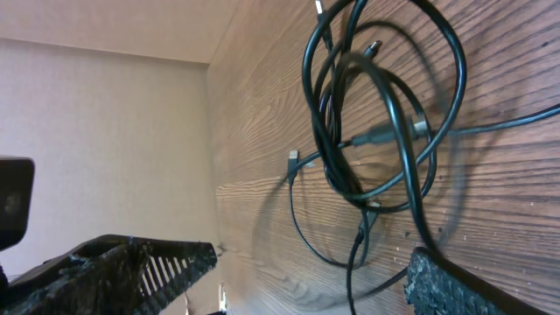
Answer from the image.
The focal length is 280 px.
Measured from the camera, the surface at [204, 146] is 92.5 cm away.
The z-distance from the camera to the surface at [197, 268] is 19.4 cm.
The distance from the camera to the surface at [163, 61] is 90.2 cm.
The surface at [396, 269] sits 25.6 cm from the camera.
